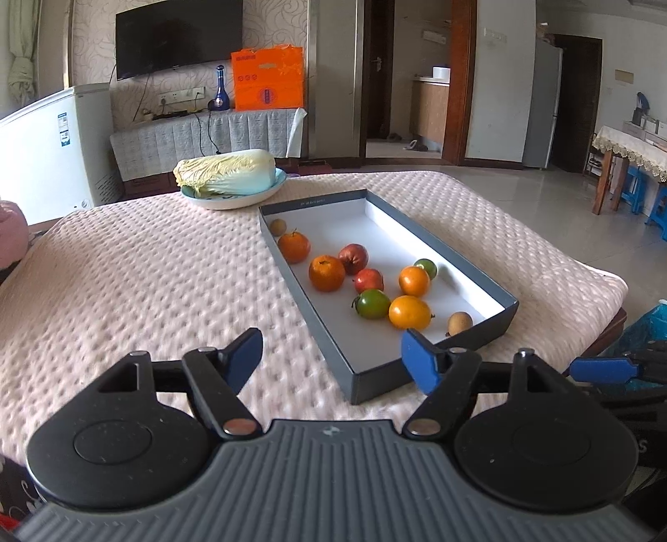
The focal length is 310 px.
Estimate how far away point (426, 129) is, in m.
3.118
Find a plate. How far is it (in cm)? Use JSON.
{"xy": [216, 202], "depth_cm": 47.5}
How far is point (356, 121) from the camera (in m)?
2.167
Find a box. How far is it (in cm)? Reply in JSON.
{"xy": [267, 76], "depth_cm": 151.5}
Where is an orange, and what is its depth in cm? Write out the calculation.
Pixel: (325, 272)
Edge pixels: (308, 273), (345, 273)
Size in the image = 345 - 308 = 37 px
True size ≈ 3.8 cm
Distance = focal length × true size / size in the image = 310 × 3.8 / 37 = 31.8 cm
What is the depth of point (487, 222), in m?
0.491
